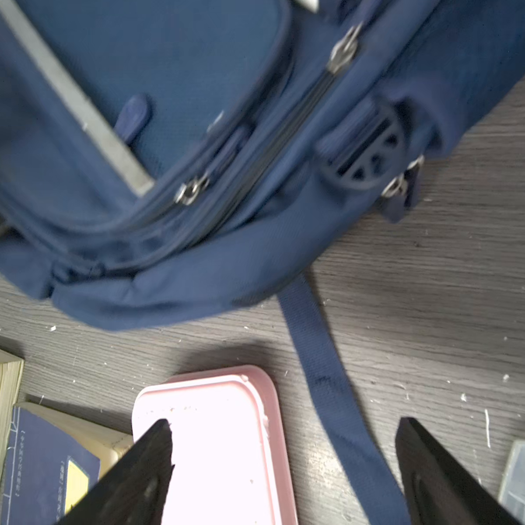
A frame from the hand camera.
[request] Teleop check — nudging the hand 3.9 cm forward, would it still be short of the loose strap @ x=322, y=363? Answer in JSON.
[reply] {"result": true}
[request] What left-right and up-down translation of the end effector aligns it with the pink pencil case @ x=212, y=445, leaving depth alone? (Unit: cm) Answer in JSON. Positive means left and down.
[reply] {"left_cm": 4.4, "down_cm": 6.4}
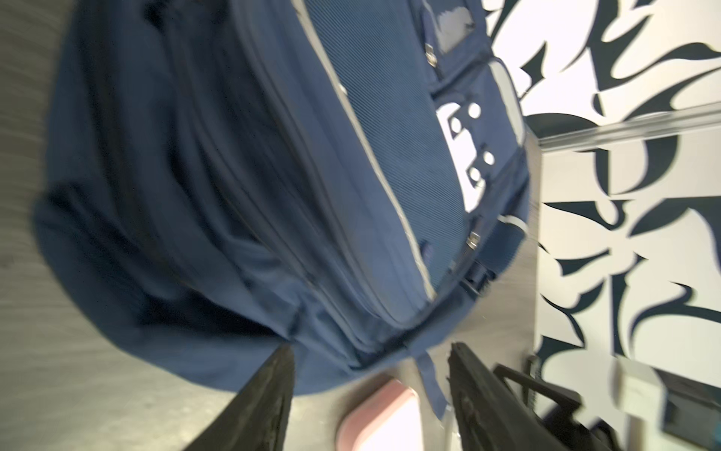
[request] Teleop check — nudging the hand 3 cm forward, would it still be short of the fabric @ x=272, y=176? Answer in JSON.
[reply] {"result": true}
[request] What left-right and up-down translation of the end effector aligns it with the fabric @ x=272, y=176, leaving depth alone? (Unit: cm) Answer in JSON. Use signs: + is left and down.
[reply] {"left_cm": 5.0, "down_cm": -4.6}
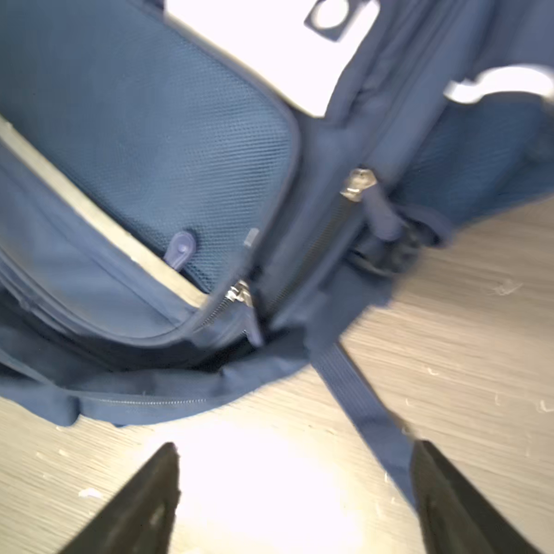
[request] Teleop check — nudging the hand 20 cm forward, would it still be short of the dark strap @ x=359, y=408? Answer in JSON.
[reply] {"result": false}
